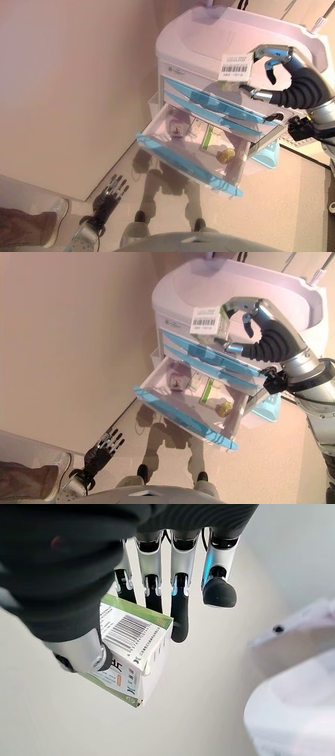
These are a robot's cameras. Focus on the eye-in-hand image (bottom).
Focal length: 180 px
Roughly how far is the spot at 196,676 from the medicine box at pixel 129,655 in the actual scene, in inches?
24
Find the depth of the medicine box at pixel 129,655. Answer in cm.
10
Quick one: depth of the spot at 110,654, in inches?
4
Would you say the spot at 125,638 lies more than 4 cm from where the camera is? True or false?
true
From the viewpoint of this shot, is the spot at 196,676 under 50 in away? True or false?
true
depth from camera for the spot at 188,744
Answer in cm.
59
